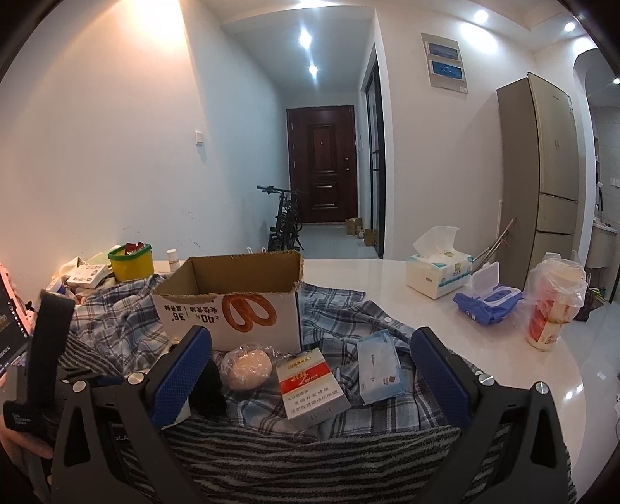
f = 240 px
[INFO] estimated depth of pixel <313, 230>: 4.0 m
[INFO] camera-to-pixel <182, 219> distance: 1.2 m
[INFO] depth reading for pixel <265, 133>: 2.6 m
[INFO] pixel <481, 192> camera range: 1.4 m
[INFO] true distance pixel <265, 133> to pixel <182, 219>: 1.9 m
